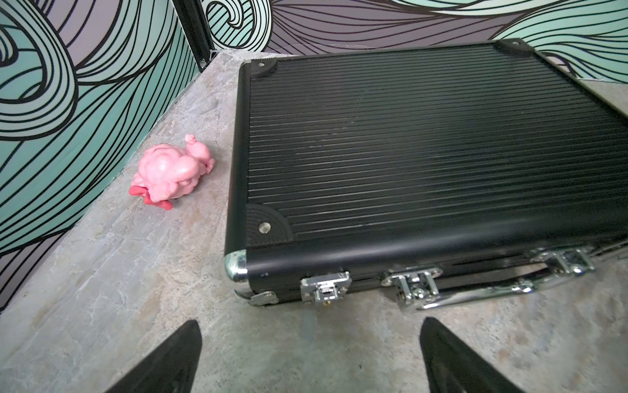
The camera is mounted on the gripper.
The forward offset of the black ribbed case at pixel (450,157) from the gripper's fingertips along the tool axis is 8.1 centimeters.
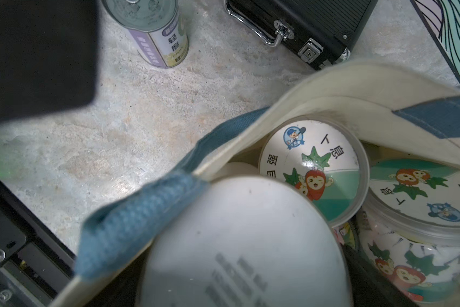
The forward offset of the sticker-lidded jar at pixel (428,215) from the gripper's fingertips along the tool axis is 3.2 centimeters.
